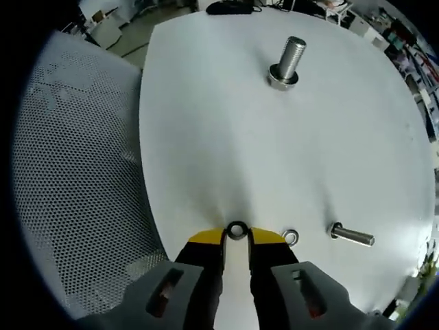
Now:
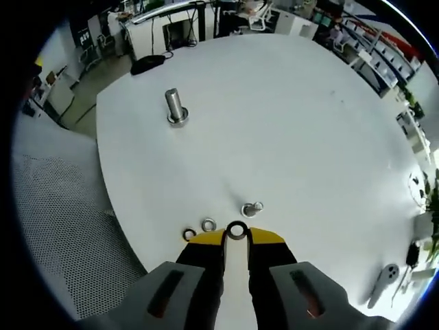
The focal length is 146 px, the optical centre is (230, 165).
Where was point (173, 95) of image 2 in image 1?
[298, 46]
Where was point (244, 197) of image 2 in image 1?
[335, 214]
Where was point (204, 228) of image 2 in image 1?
hidden
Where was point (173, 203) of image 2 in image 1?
[251, 197]
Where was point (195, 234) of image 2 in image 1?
hidden
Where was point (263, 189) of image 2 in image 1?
[352, 210]
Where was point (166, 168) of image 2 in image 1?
[253, 141]
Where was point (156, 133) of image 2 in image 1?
[244, 85]
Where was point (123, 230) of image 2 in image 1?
[153, 211]
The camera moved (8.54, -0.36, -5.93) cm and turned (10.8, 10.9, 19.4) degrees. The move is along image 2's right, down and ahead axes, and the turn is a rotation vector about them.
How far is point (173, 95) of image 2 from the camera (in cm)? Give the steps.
In image 1: (298, 46)
Lens distortion: too large to triangulate
Depth ≈ 17.1 cm
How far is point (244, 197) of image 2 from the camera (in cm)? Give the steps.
In image 1: (335, 214)
Lens distortion: too large to triangulate
Depth ≈ 19.1 cm
